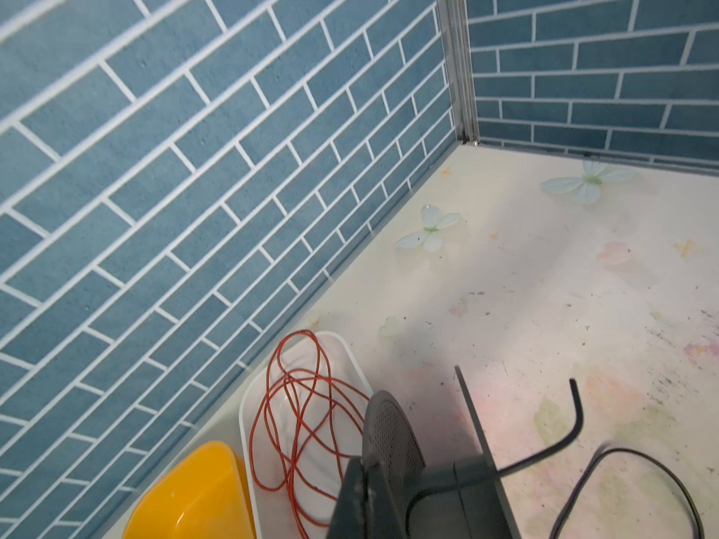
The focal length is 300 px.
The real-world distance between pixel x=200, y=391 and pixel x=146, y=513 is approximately 17 cm.
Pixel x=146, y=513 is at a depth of 35 cm.
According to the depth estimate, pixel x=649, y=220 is 39 cm from the camera.
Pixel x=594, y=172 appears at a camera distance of 47 cm.
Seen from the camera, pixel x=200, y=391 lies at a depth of 49 cm.
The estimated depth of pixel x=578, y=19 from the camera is 45 cm.
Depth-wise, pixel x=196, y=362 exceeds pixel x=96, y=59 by 16 cm.
